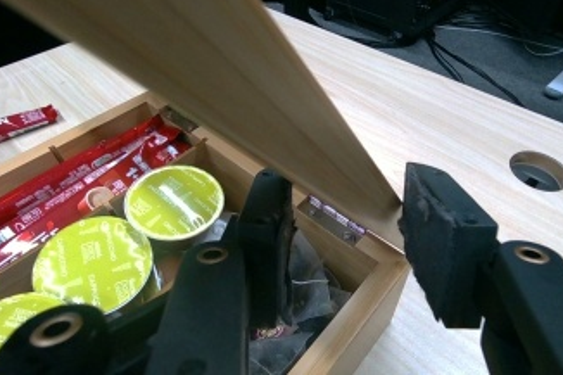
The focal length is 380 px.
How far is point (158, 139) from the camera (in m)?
0.25
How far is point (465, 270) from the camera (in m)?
0.07
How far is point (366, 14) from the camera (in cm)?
176.0
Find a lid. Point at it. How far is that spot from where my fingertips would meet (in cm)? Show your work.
Where the fingertips would meet: pixel (344, 196), depth ≈ 11.2 cm
Lid: pixel (94, 266), depth ≈ 18.5 cm
Forward = object depth - fingertip depth = 18.5 - 11.2 = 7.3 cm
Right of the fingertips ≈ -11.8 cm
Down from the fingertips ≈ 4.1 cm
Straight-line distance = sqrt(forward^2 + right^2 + down^2) = sqrt(7.3^2 + (-11.8)^2 + 4.1^2) = 14.5 cm
